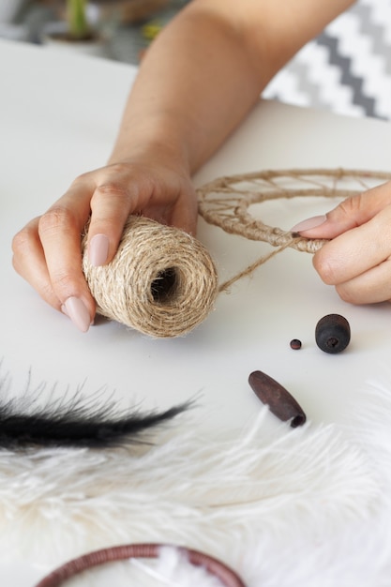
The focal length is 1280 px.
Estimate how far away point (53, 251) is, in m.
0.651
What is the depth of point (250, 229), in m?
0.707
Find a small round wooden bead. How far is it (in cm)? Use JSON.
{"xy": [333, 333], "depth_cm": 63.6}
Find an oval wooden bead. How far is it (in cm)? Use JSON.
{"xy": [277, 398], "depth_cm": 59.4}
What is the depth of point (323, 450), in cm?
56.9
